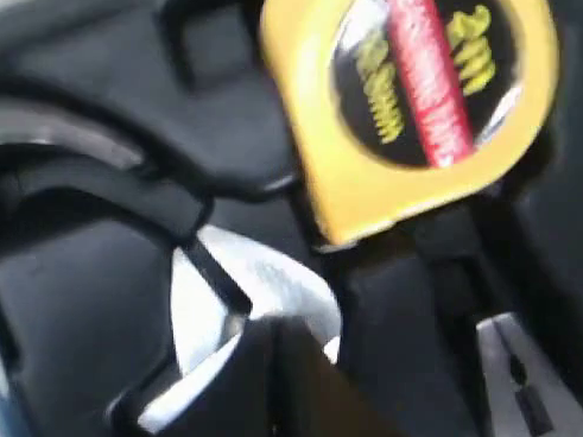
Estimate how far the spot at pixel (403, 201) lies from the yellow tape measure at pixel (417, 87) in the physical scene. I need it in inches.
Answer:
About 1.0 inches.
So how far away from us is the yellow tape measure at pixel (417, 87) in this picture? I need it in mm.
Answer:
Roughly 130 millimetres.
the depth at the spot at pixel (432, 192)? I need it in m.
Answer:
It's roughly 0.131 metres from the lens.
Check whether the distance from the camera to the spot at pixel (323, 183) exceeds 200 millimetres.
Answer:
no
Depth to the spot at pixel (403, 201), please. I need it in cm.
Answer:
Around 13.0 centimetres.
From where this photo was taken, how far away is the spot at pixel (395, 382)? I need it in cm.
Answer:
13.4 centimetres, roughly.
